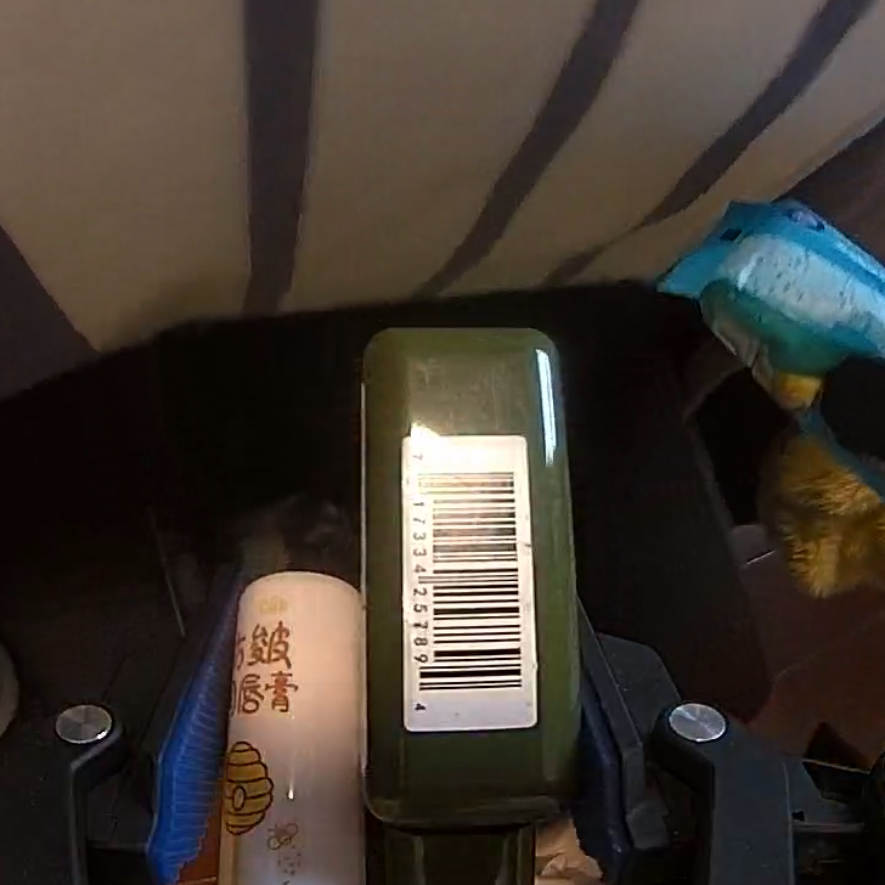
1. If the wrist turned the camera away from the yellow bottle at 293,788, would it be turning left or right?
right
2. Of the two sideways gaps around the yellow bottle at 293,788, is the gap to the left border the smaller one?
yes
3. Would the teal packet at 787,288 need a longer hook than the barcode to pull it in to the camera?
yes
4. Someone told to hand over the left one of the barcode and the teal packet at 787,288, as seen in this photo, gives the barcode. Was that wrong?
no
5. If a zoomed-in crop is centered on the teal packet at 787,288 and I want it on the barcode instead, which way do I slide the crop, right or left?
left
6. Treating the image as a 2D array with row 0 at the bottom, is the yellow bottle at 293,788 in a lower-numbered row than the teal packet at 787,288?
yes
